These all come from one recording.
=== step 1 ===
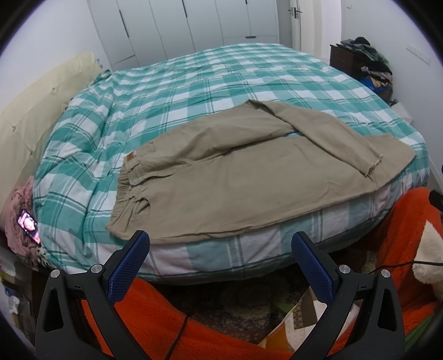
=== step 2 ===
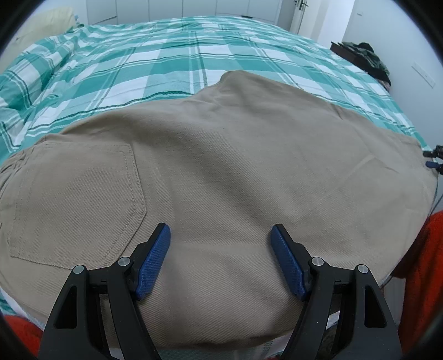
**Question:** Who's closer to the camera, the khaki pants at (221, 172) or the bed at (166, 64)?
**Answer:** the khaki pants

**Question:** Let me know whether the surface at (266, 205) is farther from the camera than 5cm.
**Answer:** yes

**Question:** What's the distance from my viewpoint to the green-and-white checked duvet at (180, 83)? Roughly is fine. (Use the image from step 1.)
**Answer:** 85cm

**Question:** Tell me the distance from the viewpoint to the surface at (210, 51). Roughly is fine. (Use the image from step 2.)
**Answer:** 32cm

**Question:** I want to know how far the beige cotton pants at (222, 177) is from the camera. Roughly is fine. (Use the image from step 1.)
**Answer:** 39cm

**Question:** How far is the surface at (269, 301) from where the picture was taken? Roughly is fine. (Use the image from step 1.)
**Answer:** 58cm

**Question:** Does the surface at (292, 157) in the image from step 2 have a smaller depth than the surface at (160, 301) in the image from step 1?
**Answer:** yes

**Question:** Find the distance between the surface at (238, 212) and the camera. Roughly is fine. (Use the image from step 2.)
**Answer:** 11cm

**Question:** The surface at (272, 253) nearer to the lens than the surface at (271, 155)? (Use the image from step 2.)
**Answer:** yes

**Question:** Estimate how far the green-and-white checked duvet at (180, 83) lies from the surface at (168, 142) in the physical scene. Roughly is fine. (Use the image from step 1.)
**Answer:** 56cm

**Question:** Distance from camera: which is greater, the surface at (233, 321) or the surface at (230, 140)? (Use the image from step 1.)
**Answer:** the surface at (233, 321)

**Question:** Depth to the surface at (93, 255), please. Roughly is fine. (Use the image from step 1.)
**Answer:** 32cm

